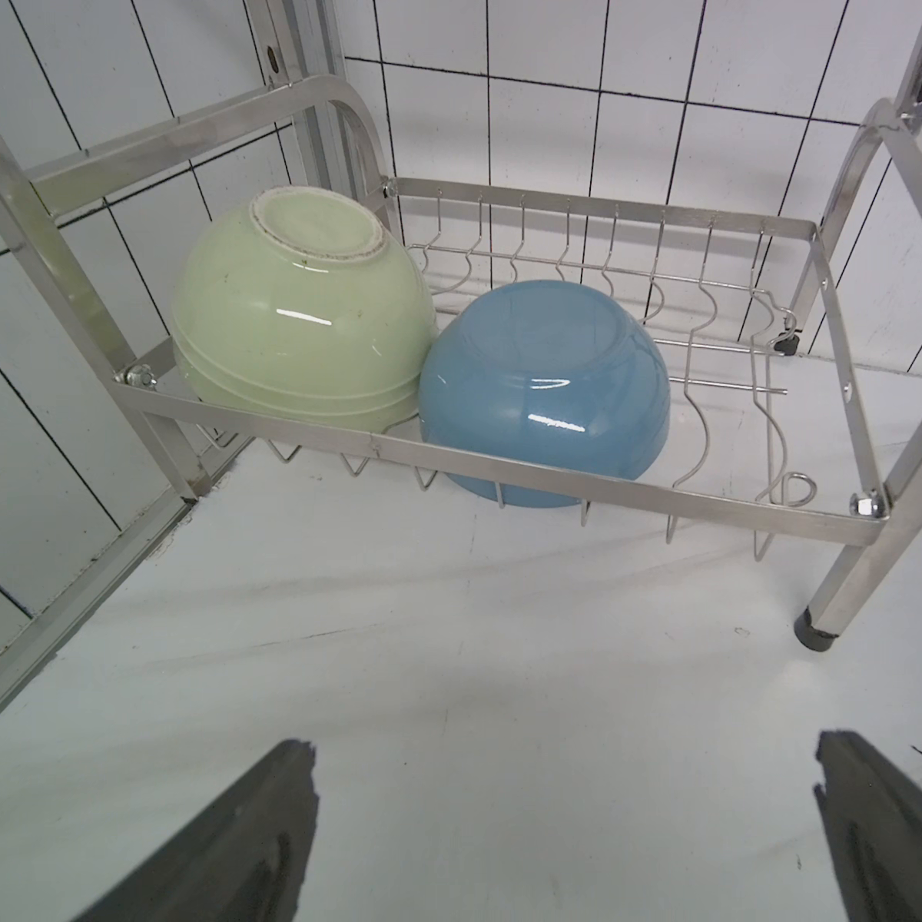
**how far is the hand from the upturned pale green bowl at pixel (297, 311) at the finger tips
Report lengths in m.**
~0.158 meters.

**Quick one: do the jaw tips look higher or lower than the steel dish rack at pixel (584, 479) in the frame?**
Lower.

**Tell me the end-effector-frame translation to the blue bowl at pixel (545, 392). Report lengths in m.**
Right 0.003 meters, up 0.026 meters, forward 0.111 meters.

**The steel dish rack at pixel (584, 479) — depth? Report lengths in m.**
~0.176 meters.

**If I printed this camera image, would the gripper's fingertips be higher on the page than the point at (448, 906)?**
Yes.

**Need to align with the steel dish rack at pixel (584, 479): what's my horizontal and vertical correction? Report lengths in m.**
Right 0.016 meters, up 0.003 meters.

